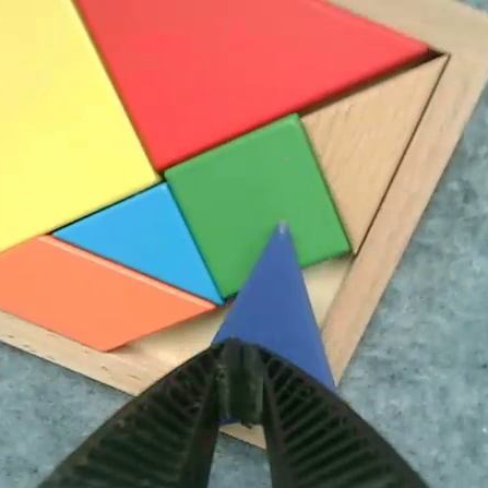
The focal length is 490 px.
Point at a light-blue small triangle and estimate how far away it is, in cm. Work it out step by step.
Position in the image: (144, 234)
Edges: (136, 270), (170, 189)
Apparent size = √((170 − 136)² + (270 − 189)²) = 88 px
True size ≈ 2.2 cm
Depth = focal length × true size ÷ apparent size = 490 × 2.2 ÷ 88 = 12.2 cm
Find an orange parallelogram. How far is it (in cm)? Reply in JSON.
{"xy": [79, 288], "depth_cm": 12.7}
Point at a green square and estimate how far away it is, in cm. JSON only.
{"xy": [253, 201], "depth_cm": 11.7}
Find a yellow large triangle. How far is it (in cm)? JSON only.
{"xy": [46, 143], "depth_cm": 11.8}
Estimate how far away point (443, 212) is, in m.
0.122
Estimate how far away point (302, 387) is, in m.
0.104
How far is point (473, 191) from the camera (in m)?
0.120
